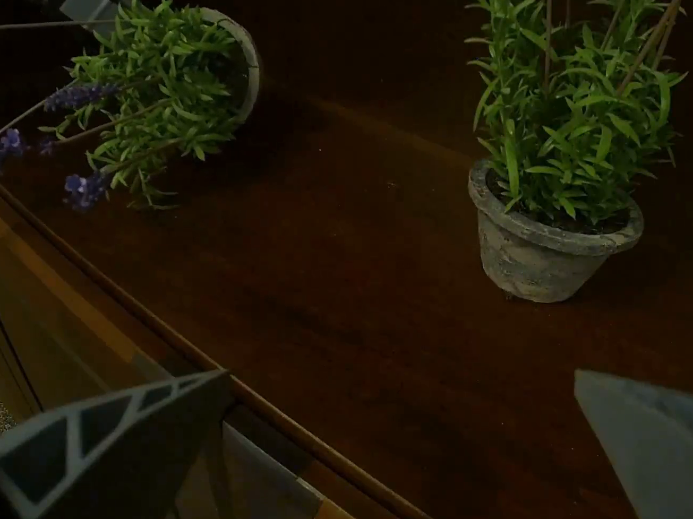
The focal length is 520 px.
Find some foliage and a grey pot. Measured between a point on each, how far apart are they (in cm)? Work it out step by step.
Foliage: pixel (155, 74), depth ≈ 30.7 cm
Grey pot: pixel (542, 264), depth ≈ 27.5 cm
Difference in the image plane ≈ 25.5 cm
Depth difference = 30.7 − 27.5 = 3.2 cm
Straight-line distance = √(difference in the image plane² + depth difference²) = √(25.5² + 3.2²) = 25.7 cm
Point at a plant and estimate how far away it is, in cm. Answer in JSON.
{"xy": [570, 118], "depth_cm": 23.6}
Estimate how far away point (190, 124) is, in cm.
32.0
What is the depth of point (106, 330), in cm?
25.9
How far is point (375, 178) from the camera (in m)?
0.397
